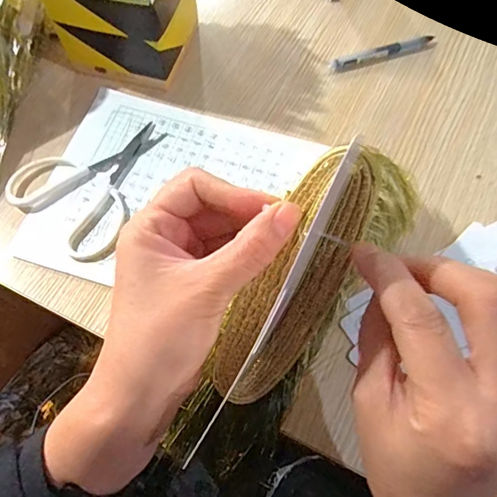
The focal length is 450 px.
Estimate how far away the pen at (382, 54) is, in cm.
46.4
